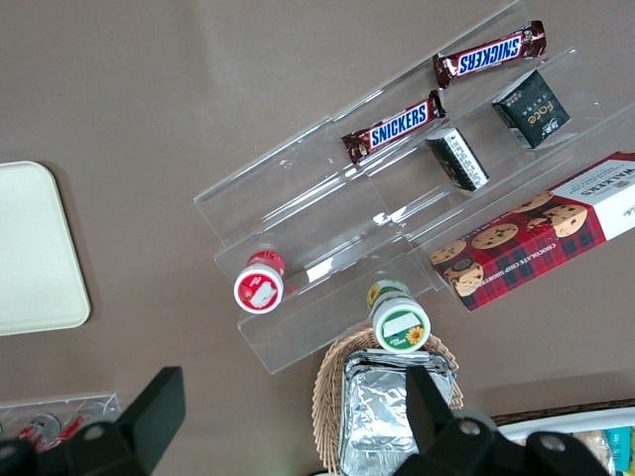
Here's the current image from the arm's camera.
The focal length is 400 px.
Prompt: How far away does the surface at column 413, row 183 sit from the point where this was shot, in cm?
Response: It's 57.7 cm away.

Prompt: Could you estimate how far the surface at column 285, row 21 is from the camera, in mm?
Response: 522 mm or so.

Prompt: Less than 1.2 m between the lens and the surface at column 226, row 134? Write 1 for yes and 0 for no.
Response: 1

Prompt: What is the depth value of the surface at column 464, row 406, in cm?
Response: Somewhere near 66.1 cm.

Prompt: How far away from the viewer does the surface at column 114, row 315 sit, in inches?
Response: 24.3 in or so.

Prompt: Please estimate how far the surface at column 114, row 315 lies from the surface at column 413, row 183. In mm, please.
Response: 501 mm or so.

